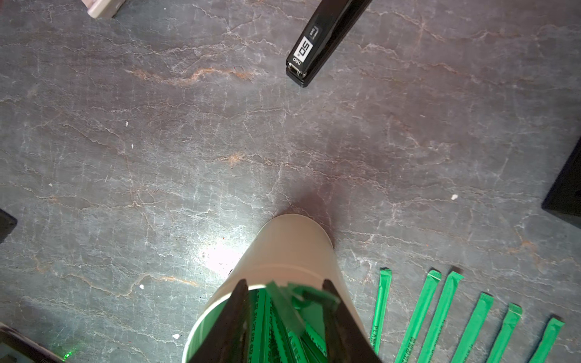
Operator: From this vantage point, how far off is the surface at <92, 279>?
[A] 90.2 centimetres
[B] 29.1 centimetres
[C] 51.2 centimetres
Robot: B
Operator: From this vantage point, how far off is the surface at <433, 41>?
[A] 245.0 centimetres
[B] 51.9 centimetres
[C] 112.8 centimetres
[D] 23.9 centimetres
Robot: D
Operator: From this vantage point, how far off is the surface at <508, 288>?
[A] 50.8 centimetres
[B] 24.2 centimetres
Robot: B
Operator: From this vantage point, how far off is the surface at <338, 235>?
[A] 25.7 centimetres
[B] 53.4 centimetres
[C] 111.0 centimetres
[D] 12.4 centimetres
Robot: A
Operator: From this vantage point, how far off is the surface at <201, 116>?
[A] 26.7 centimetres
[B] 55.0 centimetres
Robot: A
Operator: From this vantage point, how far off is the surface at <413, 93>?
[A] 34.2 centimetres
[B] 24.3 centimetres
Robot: B
